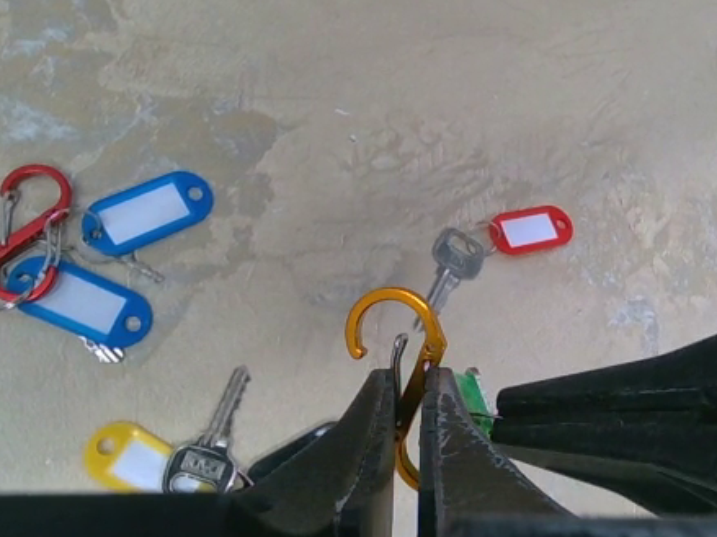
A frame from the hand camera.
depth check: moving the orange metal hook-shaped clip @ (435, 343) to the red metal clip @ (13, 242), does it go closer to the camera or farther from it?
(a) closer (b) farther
b
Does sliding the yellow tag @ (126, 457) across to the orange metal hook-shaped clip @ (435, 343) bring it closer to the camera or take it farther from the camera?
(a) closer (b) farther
a
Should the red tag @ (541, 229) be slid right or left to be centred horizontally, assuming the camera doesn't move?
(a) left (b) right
a
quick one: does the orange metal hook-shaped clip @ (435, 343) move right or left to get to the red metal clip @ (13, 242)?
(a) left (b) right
a
